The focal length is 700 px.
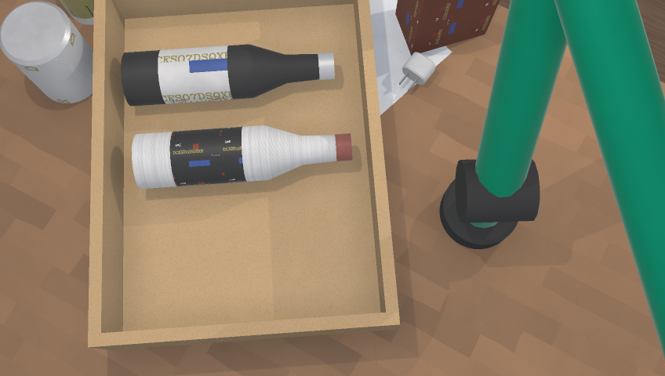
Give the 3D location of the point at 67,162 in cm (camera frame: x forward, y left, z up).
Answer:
(80.1, 30.1, 2.9)

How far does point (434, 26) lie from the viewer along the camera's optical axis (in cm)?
77.4

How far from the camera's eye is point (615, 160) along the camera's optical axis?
1.561ft

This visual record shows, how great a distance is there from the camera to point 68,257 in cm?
77.3

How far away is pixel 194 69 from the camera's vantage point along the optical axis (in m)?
0.762

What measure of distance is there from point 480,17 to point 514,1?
287 mm

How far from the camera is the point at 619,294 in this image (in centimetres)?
76.0

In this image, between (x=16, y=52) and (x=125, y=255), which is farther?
(x=125, y=255)

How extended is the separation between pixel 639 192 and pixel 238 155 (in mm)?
406

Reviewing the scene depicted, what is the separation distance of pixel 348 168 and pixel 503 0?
1.243m

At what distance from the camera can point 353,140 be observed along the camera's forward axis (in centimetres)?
80.3

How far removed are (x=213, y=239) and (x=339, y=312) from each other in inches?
6.30

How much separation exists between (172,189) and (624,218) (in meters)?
0.485

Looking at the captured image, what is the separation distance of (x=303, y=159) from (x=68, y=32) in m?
0.275

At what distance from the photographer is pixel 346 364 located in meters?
0.742

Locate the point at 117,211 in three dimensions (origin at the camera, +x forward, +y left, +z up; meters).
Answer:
(0.758, 0.232, -0.026)

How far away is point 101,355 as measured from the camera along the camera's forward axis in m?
0.745

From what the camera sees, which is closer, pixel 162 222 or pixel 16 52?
pixel 16 52

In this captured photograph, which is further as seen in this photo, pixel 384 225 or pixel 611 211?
pixel 611 211

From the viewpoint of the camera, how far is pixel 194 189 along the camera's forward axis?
0.789 meters

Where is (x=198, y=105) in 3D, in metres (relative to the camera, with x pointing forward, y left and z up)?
(0.815, 0.155, 0.096)
